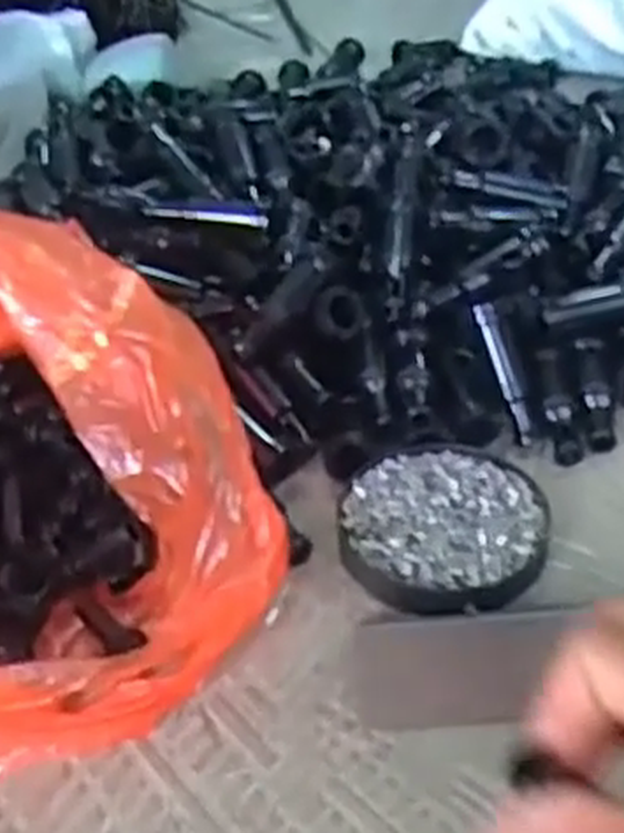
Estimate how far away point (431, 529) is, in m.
0.44
